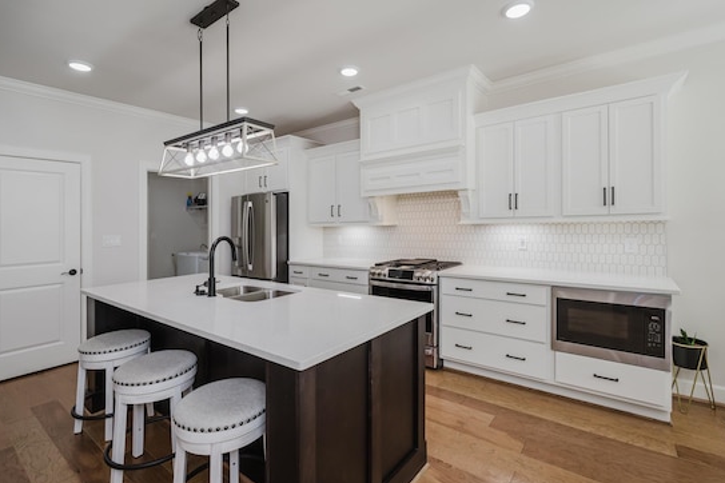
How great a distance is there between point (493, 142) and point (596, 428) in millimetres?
2323

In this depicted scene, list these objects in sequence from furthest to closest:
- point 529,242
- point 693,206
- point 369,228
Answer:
point 369,228, point 529,242, point 693,206

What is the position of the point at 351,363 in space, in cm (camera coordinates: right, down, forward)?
(-4, 52, 158)

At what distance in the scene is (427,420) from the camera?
260 centimetres

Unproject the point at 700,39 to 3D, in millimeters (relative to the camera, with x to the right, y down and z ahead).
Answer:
(2472, -1480, 2688)

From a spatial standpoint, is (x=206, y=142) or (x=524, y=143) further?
(x=524, y=143)

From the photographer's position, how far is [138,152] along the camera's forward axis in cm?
428

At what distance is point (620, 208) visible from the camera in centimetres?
274

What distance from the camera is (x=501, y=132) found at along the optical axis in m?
3.24

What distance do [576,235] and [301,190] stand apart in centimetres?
306

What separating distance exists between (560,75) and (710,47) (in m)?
0.98

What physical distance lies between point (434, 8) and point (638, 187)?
192 centimetres

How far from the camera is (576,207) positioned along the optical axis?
2.93 metres

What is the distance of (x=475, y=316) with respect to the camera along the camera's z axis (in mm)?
3195

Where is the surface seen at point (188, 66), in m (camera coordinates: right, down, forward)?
(-1.45, -1.47, 3.14)

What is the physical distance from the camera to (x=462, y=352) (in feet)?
10.8

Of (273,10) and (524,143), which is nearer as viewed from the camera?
(273,10)

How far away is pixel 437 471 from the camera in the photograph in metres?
2.07

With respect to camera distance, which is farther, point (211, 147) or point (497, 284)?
point (497, 284)

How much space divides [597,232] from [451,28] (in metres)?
2.02

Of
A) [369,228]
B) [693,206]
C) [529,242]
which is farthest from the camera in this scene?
[369,228]

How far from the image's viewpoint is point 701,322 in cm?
278

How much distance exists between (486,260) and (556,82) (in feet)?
5.66
